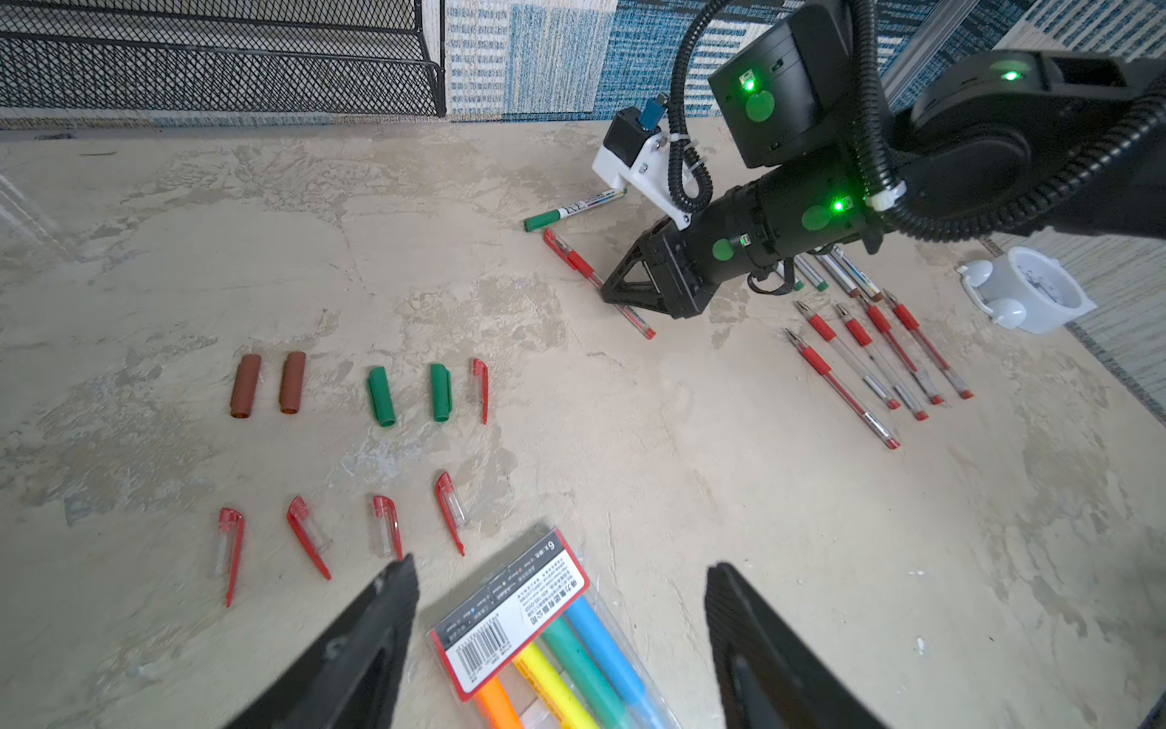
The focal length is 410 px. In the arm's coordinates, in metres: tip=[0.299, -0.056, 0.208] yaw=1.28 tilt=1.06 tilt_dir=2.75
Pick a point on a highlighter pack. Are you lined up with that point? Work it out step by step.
Highlighter pack: at (548, 605)
Where the gripper would land, going straight down: (502, 621)
Gap right in the image ≈ 0.027 m
Gap up in the image ≈ 0.008 m
Image right, in the arm's axes = (cos(yaw), sin(yaw)) = (cos(1.28), sin(1.28)) = (0.287, 0.958)
Image up, in the arm's axes = (-sin(yaw), cos(yaw)) = (-0.958, 0.287)
Move = gap right * image right + gap up * image up = 0.027 * (0.287, 0.958) + 0.008 * (-0.958, 0.287) = (0.000, 0.028) m
New position = tip + move = (0.299, -0.056) + (0.000, 0.028) = (0.299, -0.028) m
Distance to move = sqrt(0.000^2 + 0.028^2) = 0.028 m
Lined up (within 0.02 m)? 0.028 >= 0.02, so no
